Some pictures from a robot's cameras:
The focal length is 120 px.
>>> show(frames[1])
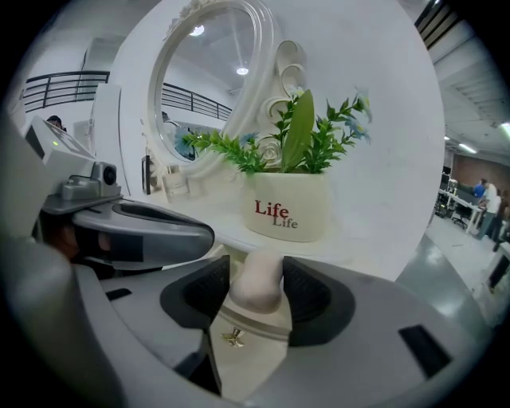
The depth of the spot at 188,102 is 3458 millimetres.
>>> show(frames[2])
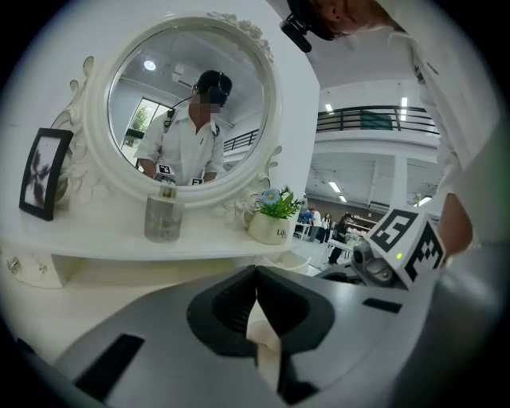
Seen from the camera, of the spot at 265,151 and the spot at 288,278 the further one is the spot at 265,151.
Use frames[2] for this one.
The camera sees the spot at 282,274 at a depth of 87 millimetres.
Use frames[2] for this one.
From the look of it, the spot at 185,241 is 210 millimetres from the camera.
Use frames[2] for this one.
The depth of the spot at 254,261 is 294 millimetres.
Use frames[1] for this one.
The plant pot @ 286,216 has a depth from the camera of 124 millimetres.
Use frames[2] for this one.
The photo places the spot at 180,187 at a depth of 234 millimetres.
